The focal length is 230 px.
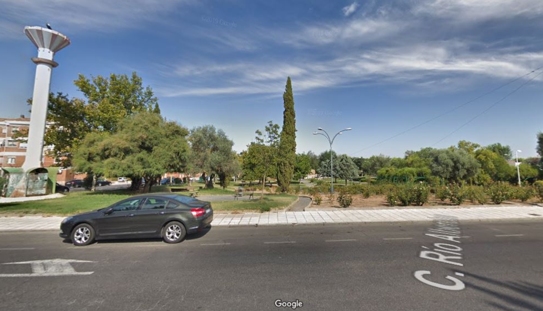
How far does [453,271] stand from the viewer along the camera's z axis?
5.01 metres

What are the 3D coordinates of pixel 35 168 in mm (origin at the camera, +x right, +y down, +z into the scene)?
(-22462, 1244, 22138)

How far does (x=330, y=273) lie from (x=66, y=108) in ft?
113

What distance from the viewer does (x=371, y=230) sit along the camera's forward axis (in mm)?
9082

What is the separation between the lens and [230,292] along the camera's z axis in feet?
13.7

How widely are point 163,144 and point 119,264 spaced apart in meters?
19.5

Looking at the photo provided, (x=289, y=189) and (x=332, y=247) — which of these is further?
(x=289, y=189)

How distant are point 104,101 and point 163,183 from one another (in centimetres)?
2992

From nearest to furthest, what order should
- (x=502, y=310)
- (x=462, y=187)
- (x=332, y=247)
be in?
(x=502, y=310), (x=332, y=247), (x=462, y=187)

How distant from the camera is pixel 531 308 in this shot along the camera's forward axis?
357 cm

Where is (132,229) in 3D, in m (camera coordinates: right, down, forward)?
(-4.49, 2.38, 7.49)

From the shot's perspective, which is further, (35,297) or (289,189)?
(289,189)

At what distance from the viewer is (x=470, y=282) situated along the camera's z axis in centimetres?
448

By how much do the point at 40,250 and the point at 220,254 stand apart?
553 centimetres

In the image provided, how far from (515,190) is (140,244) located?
77.0 ft

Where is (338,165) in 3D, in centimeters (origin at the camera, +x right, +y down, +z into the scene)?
(1404, 203, 4856)

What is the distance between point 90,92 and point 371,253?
35.4 metres

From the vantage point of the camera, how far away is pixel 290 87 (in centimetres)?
3536

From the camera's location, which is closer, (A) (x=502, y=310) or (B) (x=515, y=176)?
(A) (x=502, y=310)

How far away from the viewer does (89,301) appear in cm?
396

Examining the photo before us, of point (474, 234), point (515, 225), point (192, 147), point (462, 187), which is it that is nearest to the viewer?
point (474, 234)

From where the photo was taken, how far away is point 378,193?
21282mm

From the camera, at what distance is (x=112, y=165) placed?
67.9ft
